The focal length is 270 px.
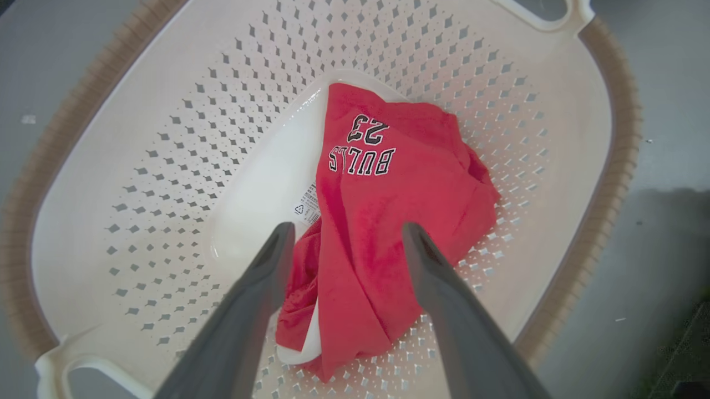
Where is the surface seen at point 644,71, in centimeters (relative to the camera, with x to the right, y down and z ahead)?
(38.3, -16.4, 33.1)

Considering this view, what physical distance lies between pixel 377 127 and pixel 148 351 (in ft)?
0.703

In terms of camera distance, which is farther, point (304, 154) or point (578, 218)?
point (304, 154)

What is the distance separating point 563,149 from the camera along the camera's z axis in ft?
0.514

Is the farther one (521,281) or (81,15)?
(81,15)

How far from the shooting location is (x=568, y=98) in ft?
0.494

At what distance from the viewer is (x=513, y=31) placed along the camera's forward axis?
152 mm

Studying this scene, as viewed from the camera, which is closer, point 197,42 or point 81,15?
point 197,42

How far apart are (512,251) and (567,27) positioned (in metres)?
0.130

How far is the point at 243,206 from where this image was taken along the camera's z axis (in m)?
0.266

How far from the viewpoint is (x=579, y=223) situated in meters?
0.135

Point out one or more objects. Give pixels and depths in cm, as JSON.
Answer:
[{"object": "basket", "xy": [166, 155], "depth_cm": 18.4}, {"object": "label sticker", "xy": [305, 204], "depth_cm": 27.1}, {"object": "clothing", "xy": [389, 182], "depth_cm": 20.6}]

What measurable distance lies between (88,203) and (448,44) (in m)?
0.249

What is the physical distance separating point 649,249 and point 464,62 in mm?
330

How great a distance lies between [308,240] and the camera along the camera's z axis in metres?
0.247

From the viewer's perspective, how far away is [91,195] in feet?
0.478

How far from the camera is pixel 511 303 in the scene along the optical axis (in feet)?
0.487

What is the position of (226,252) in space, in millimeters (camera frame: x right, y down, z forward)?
(-127, 57, 258)
